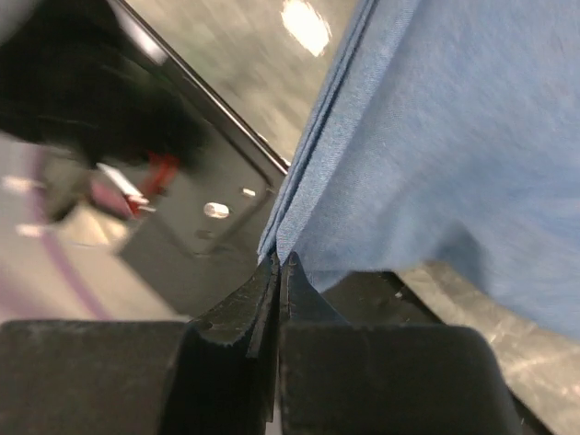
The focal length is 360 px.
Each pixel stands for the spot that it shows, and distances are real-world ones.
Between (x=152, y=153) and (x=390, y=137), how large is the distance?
0.15 metres

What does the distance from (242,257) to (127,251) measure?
8.1cm

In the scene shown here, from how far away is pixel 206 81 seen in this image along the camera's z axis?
0.23 m

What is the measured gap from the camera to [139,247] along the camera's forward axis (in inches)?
9.76

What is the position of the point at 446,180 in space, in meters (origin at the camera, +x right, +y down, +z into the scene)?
(0.092, -0.022, 0.211)

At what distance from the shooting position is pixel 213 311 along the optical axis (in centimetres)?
8.5

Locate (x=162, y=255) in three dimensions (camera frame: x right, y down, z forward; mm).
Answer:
(-87, 26, 246)

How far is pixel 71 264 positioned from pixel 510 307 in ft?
0.98

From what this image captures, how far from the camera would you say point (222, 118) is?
232 millimetres

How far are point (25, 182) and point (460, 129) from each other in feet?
0.95

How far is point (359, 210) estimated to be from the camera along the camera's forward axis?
0.660 ft

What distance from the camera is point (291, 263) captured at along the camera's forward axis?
4.93 inches

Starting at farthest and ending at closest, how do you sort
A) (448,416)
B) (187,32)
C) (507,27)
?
1. (187,32)
2. (507,27)
3. (448,416)

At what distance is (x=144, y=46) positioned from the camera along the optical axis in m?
0.23

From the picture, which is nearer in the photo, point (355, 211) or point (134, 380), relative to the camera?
point (134, 380)

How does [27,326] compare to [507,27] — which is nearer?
[27,326]

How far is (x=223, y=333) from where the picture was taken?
6.8 cm
